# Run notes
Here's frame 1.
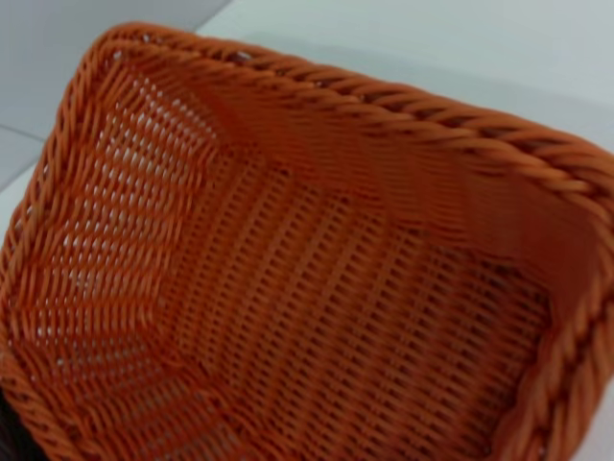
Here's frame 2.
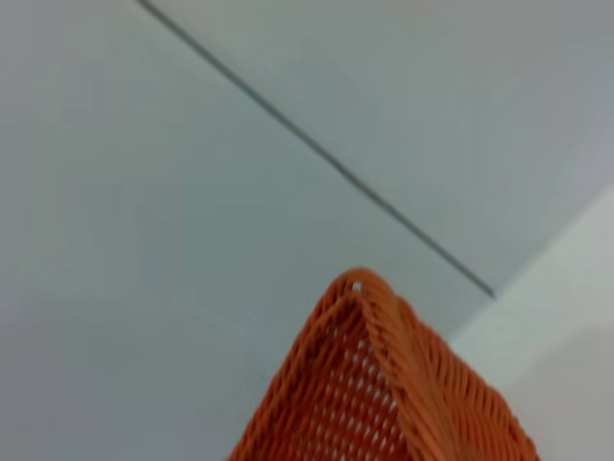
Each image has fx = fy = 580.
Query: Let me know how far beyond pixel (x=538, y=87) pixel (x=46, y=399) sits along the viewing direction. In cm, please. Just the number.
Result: 7.4
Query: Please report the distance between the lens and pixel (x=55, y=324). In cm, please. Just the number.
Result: 42.6
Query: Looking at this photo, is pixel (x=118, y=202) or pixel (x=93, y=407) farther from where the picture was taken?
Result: pixel (x=93, y=407)
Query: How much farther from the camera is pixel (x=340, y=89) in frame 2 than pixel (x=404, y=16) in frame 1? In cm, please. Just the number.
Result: 6.4
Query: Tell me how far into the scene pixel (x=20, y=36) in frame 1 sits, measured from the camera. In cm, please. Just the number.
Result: 37.2
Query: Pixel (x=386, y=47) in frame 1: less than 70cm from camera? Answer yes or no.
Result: Yes.
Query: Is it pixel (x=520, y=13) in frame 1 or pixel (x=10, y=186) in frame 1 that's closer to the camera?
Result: pixel (x=520, y=13) in frame 1
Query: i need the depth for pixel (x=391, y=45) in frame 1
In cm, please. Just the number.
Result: 30.8
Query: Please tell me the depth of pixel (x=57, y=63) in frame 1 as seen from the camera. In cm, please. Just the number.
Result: 39.2
